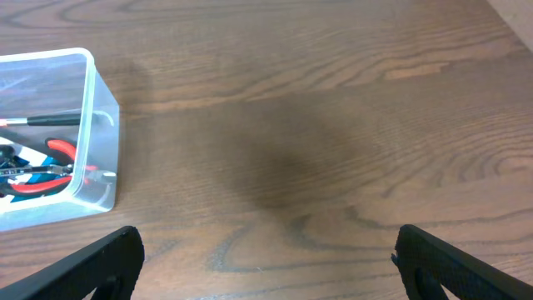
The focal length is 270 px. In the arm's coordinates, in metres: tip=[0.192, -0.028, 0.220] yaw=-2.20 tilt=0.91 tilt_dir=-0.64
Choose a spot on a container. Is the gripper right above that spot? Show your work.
Container: pixel (52, 84)
Spot straight below the gripper: (262, 276)
Error right in the image ≈ -0.280 m
Error up in the image ≈ 0.224 m
Image right, in the arm's axes = (cos(yaw), sin(yaw)) = (cos(-2.20), sin(-2.20)) = (-0.589, -0.808)
Image up, in the arm's axes = (-sin(yaw), cos(yaw)) = (0.808, -0.589)
Move = error right × image right + error up × image up = -0.280 × (-0.589, -0.808) + 0.224 × (0.808, -0.589) = (0.346, 0.094) m
Target = tip + move = (0.192, -0.028) + (0.346, 0.094) = (0.538, 0.066) m
Distance to move = √(0.346² + 0.094²) = 0.359 m
Lined up (within 0.02 m)? 0.359 ≥ 0.02, so no
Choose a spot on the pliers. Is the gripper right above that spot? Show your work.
Pliers: pixel (42, 188)
Spot straight below the gripper: (262, 276)
Error right in the image ≈ -0.262 m
Error up in the image ≈ 0.090 m
Image right, in the arm's axes = (cos(yaw), sin(yaw)) = (cos(-2.20), sin(-2.20)) = (-0.589, -0.808)
Image up, in the arm's axes = (-sin(yaw), cos(yaw)) = (0.808, -0.589)
Move = error right × image right + error up × image up = -0.262 × (-0.589, -0.808) + 0.090 × (0.808, -0.589) = (0.227, 0.159) m
Target = tip + move = (0.192, -0.028) + (0.227, 0.159) = (0.419, 0.131) m
Distance to move = √(0.227² + 0.159²) = 0.277 m
Lined up (within 0.02 m)? 0.277 ≥ 0.02, so no
